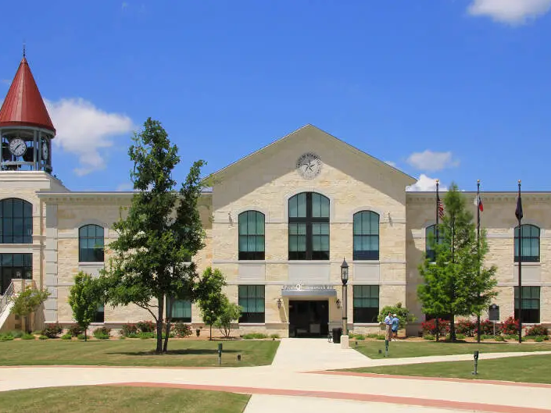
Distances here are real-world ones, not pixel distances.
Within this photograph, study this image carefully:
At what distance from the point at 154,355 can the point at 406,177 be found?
21.8 meters

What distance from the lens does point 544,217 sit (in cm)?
4645

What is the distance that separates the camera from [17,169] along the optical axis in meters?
50.4

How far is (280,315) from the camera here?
4534 cm

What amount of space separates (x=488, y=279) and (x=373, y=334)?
807 cm

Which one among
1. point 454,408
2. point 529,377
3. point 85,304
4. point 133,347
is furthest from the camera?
point 85,304

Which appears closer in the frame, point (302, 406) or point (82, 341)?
point (302, 406)

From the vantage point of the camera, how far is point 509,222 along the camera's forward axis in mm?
46426

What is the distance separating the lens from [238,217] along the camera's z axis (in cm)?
4594

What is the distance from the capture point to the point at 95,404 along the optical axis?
17.8m

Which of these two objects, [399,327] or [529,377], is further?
[399,327]

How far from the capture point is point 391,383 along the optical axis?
22177 millimetres

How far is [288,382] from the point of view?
879 inches

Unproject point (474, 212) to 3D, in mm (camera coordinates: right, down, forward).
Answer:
(13185, 416, 46620)

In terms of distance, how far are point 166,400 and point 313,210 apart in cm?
2848

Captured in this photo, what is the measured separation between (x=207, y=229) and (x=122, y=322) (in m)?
8.46

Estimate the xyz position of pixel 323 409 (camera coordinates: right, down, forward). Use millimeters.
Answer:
(1187, 5058, 17481)

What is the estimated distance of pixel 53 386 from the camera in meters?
21.1

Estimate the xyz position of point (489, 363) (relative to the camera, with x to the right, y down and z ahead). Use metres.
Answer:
(8.36, 6.14, 27.41)

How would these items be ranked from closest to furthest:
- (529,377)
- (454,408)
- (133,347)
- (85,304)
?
(454,408)
(529,377)
(133,347)
(85,304)

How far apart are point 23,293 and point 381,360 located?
83.4ft

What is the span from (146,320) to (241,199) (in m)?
10.3

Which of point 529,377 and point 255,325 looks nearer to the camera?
point 529,377
